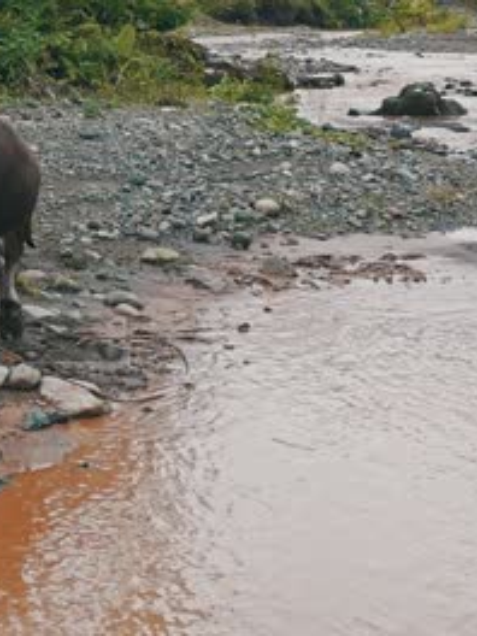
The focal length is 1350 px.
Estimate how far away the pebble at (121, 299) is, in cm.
972.3
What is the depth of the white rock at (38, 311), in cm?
911.3
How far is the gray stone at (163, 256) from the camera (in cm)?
1092.2
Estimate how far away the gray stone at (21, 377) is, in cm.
770.9
